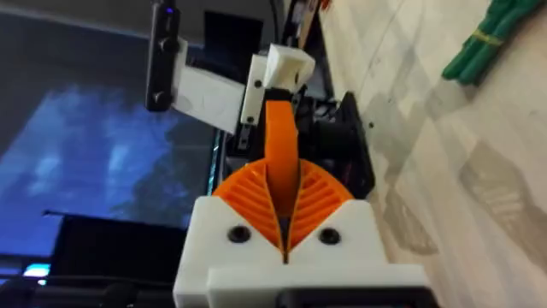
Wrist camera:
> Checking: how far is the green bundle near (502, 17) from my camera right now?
23.8 centimeters
